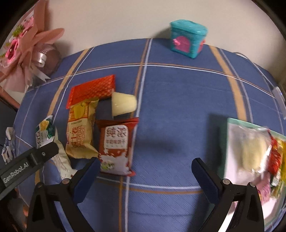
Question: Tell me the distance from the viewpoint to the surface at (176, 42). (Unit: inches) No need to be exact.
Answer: 8

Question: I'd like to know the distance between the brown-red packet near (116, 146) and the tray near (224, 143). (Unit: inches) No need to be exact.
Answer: 6

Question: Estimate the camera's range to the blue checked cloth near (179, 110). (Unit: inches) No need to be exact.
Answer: 7

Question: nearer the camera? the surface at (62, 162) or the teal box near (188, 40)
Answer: surface at (62, 162)

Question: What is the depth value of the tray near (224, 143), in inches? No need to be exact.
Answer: 5

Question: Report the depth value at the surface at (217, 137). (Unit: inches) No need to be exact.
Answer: 6

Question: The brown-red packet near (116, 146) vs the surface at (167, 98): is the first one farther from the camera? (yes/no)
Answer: No

